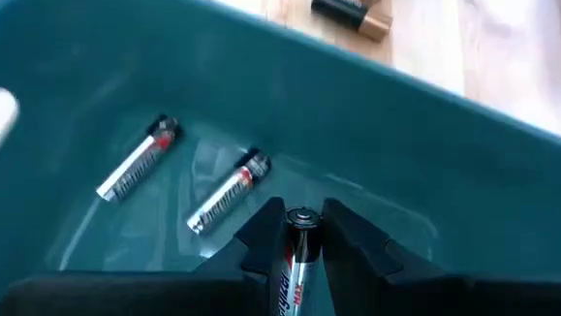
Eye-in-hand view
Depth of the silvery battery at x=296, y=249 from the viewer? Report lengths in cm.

9.5cm

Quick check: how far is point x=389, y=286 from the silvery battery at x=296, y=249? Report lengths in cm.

4.3cm

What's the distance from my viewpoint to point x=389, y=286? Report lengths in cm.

5.5cm

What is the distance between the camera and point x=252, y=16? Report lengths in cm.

9.7cm

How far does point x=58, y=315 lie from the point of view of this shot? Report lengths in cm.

3.5cm

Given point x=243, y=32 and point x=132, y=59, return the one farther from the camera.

point x=132, y=59

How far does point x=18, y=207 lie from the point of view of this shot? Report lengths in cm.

11.8cm

